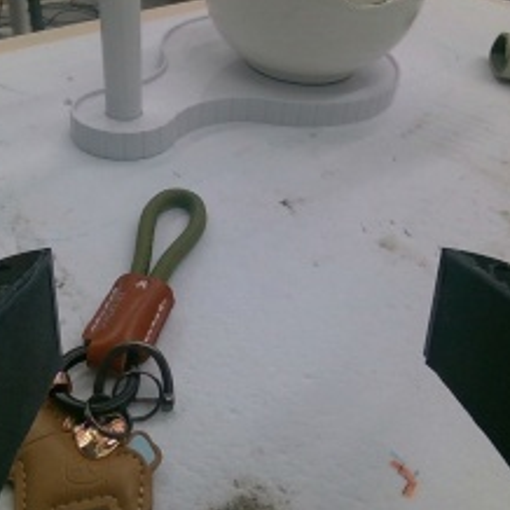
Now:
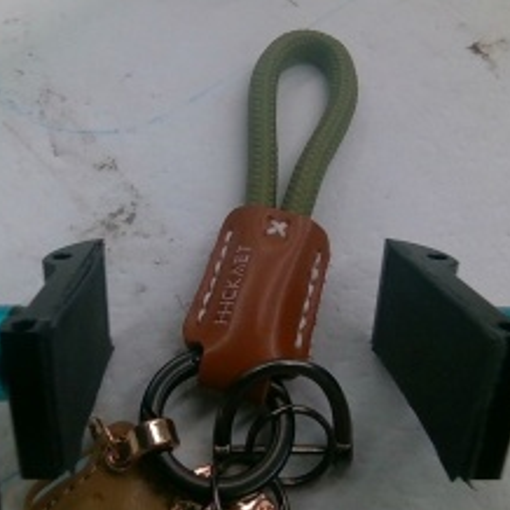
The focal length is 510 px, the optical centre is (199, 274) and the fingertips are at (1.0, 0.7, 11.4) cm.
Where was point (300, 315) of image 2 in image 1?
[149, 327]
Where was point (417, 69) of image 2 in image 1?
[247, 212]
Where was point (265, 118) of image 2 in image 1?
[146, 233]
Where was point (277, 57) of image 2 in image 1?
[158, 202]
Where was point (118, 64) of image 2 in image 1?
[64, 204]
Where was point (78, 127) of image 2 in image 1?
[35, 237]
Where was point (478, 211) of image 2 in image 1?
[271, 287]
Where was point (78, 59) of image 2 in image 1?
[39, 200]
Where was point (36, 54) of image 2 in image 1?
[13, 197]
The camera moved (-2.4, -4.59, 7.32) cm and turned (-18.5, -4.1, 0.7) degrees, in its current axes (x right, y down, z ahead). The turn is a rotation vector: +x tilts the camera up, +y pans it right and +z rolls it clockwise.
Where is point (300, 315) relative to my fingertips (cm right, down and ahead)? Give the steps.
Same point in image 1: (149, 327)
Lens distortion: small
Corrected for the turn = (149, 327) rotated by (18.5, 4.1, -0.7) degrees = (185, 161)
Disparity in y = 161 − 315 = -154 px
Pixels from centre = 161 − 274 = -113 px
Depth = (focal length × move down − pixels from centre × move ahead) / disparity = (510 × (-4.59) − (-113) × 7.32) / (-154) = (-2340.9 − (-827.16)) / (-154) = -1513.74 / (-154) = 9.8 cm
Right of the camera = (x − centre x) × depth / focal length = (300 − 199) × 9.8 / 510 = 1.9 cm
Down from the camera = (y − centre y) × depth / focal length = (315 − 274) × 9.8 / 510 = 0.8 cm
From the fingertips = (right, down, depth) − fingertips = (1.9, 0.8, 9.8) − (1.0, 0.7, 11.4) = (0.9, 0.1, -1.6) cm
Between the fingers? yes
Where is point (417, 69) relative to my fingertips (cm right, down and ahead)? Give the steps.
Same point in image 1: (247, 212)
Lens distortion: small
Corrected for the turn = (247, 212) rotated by (18.5, 4.1, -0.7) degrees = (289, 29)
Disparity in x = 289 − 417 = -128 px
Pixels from centre = 289 − 199 = 90 px
Depth = (focal length × move right − pixels from centre × move ahead) / disparity = (510 × (-2.4) − 90 × 7.32) / (-128) = (-1224 − 658.8) / (-128) = -1882.8 / (-128) = 14.7 cm
Right of the camera = (x − centre x) × depth / focal length = (417 − 199) × 14.7 / 510 = 6.3 cm
Down from the camera = (y − centre y) × depth / focal length = (69 − 274) × 14.7 / 510 = -5.9 cm
From the fingertips = (right, down, depth) − fingertips = (6.3, -5.9, 14.7) − (1.0, 0.7, 11.4) = (5.3, -6.6, 3.3) cm
Between the fingers? no
